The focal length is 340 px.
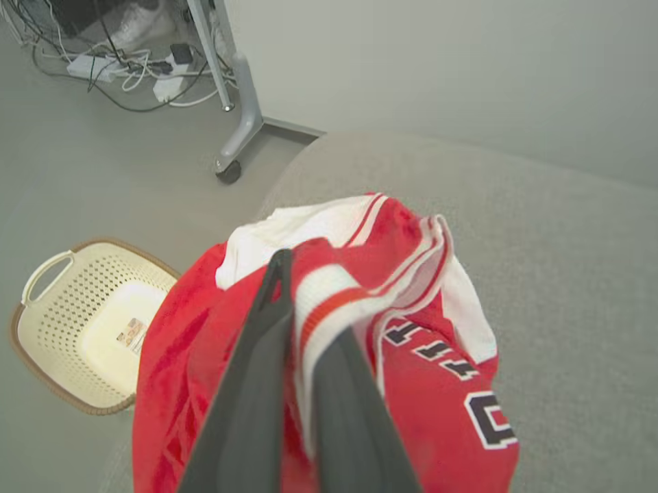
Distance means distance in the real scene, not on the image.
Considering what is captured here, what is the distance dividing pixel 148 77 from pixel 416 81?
1000mm

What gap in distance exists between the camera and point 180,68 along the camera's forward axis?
3.680 ft

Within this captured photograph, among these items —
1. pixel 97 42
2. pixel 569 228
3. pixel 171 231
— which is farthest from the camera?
pixel 97 42

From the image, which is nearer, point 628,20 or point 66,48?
point 628,20

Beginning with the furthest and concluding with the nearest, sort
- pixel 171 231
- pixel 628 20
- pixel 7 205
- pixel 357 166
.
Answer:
pixel 7 205, pixel 171 231, pixel 628 20, pixel 357 166

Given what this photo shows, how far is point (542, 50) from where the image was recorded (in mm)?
506

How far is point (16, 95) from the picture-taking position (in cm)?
119.1

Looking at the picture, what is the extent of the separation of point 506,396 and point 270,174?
746 millimetres

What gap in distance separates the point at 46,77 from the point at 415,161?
1.611 m

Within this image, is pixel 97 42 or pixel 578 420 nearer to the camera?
pixel 578 420

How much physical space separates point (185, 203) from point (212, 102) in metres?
0.394

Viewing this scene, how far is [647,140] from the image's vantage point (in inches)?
21.37

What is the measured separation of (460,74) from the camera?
1.927ft

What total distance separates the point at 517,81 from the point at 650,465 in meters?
0.545

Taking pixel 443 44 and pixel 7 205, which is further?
pixel 7 205

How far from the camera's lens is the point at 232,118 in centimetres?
99.0

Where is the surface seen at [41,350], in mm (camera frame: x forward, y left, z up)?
(524, 484, -178)

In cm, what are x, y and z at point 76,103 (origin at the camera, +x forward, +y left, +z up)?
(111.7, 91.5, 52.2)

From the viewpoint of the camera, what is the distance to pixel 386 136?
41.1 cm

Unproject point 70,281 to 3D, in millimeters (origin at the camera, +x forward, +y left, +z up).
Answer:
(608, 500, -69)

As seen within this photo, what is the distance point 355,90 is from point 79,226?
80.0 centimetres

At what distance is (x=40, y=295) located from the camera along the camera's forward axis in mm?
572

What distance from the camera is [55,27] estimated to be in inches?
50.81
